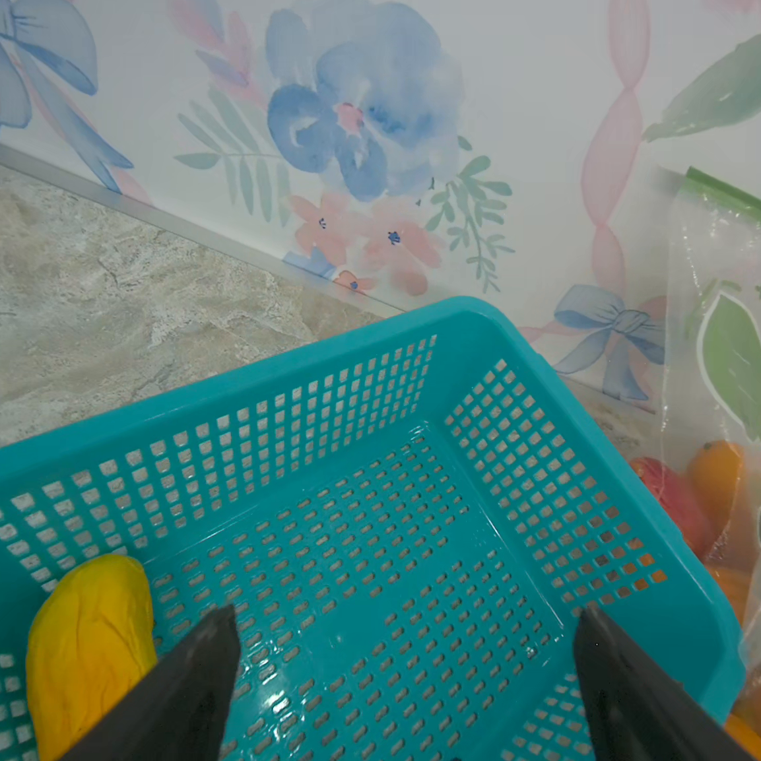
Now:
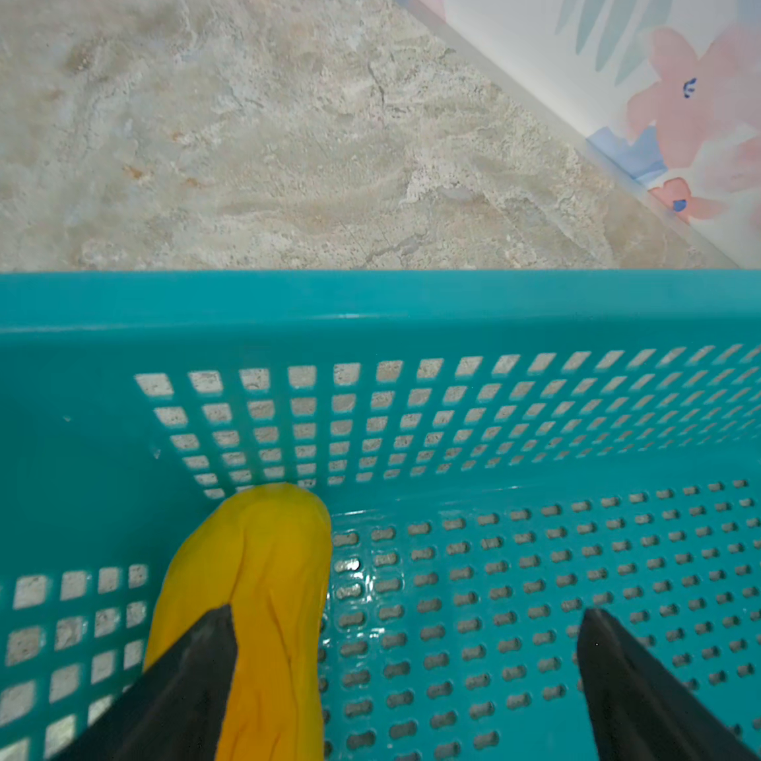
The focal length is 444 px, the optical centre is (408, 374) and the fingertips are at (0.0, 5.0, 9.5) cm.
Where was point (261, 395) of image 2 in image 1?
[61, 497]
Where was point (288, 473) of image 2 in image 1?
[102, 548]
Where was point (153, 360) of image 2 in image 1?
out of view
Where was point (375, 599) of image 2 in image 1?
[195, 607]
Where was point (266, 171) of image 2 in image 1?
[32, 360]
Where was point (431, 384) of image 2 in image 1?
[165, 455]
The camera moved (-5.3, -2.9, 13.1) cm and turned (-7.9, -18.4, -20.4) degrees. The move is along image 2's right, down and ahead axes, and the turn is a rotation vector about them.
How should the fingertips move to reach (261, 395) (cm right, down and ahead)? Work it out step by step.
Match in image 1: (61, 497)
Lens distortion: small, but non-square pixels can throw off triangulation
Estimated depth ≈ 11.0 cm
Right of the camera = (x − centre x) × depth ÷ focal length = (261 − 408) × 11.0 ÷ 444 = -3.6 cm
Down from the camera = (y − centre y) × depth ÷ focal length = (395 − 374) × 11.0 ÷ 444 = 0.5 cm
Offset = (right, down, depth) − fingertips = (-3.6, 0.5, 11.0) − (0.0, 5.0, 9.5) = (-3.6, -4.5, 1.5) cm
Between the fingers? no
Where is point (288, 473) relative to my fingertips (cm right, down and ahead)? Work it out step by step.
Match in image 1: (102, 548)
Lens distortion: small, but non-square pixels can throw off triangulation
Estimated depth ≈ 15.2 cm
Right of the camera ≈ -4.1 cm
Down from the camera ≈ 3.2 cm
Offset = (right, down, depth) − fingertips = (-4.1, 3.2, 15.2) − (0.0, 5.0, 9.5) = (-4.1, -1.8, 5.7) cm
Between the fingers? no
